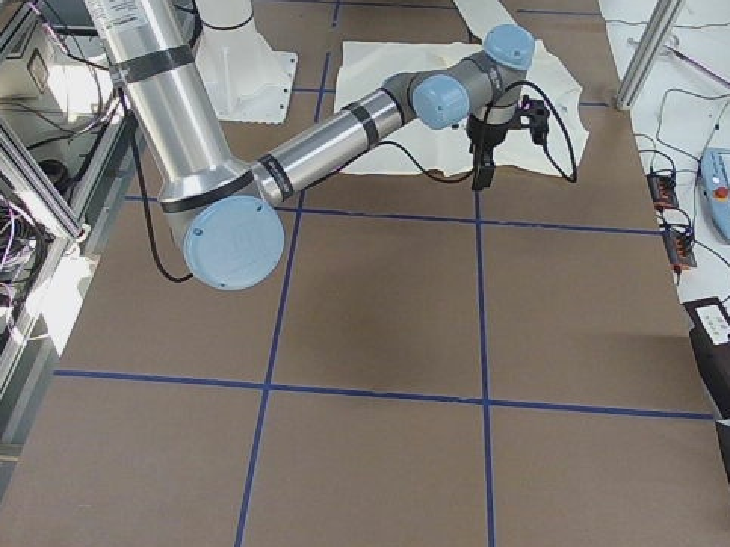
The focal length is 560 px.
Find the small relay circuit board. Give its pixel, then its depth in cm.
(662, 188), 137.3 cm
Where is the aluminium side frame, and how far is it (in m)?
(11, 173), 1.750 m
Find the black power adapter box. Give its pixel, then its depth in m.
(729, 373), 1.076 m
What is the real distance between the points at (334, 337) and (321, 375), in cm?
7.9
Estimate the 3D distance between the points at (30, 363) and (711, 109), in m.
2.294
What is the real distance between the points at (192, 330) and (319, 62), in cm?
83.2
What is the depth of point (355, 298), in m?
1.122
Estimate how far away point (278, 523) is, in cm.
89.2
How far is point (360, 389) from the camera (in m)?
1.014
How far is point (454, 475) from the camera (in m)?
0.936
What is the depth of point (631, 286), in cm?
114.5
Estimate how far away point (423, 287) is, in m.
1.142
